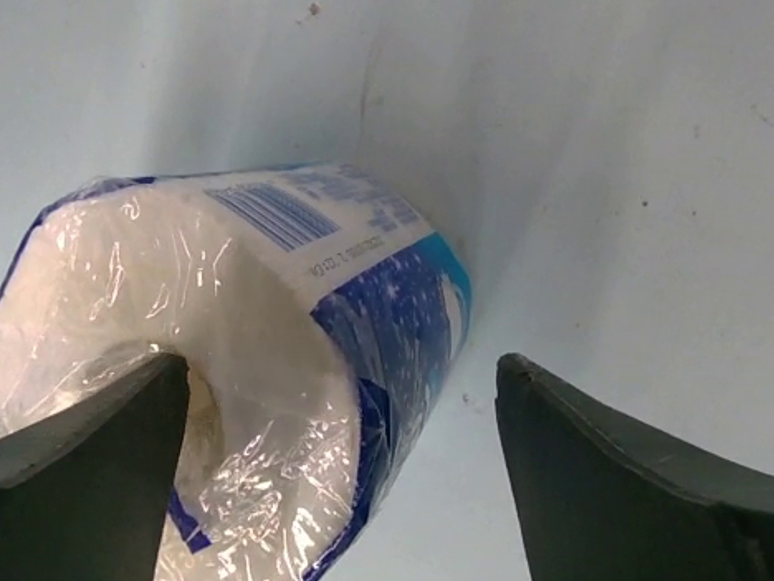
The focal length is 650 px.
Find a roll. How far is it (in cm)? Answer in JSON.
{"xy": [310, 298], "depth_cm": 12.6}
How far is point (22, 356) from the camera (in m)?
0.152
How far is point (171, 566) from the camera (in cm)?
14.7
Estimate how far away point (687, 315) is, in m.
0.200
